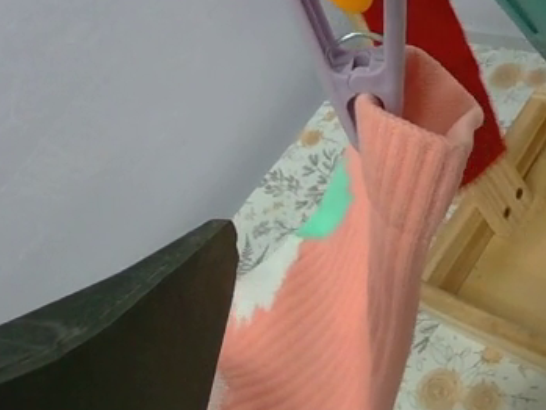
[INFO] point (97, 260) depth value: 83.8 cm
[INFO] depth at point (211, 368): 13.9 cm
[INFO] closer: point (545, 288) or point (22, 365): point (22, 365)
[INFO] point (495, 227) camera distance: 58.3 cm
